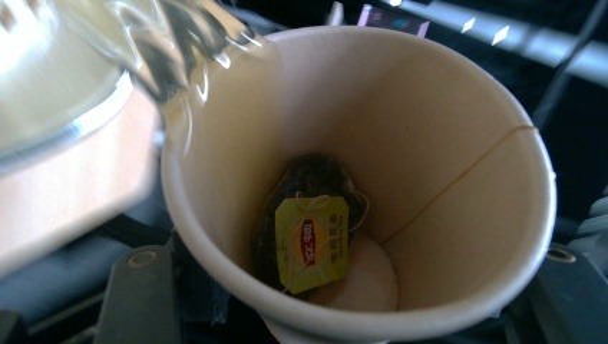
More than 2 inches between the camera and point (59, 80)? yep
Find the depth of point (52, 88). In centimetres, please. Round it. 11 centimetres or so.
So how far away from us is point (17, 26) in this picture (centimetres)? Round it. Looks like 10 centimetres.
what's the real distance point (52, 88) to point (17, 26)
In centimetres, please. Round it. My estimate is 2 centimetres.
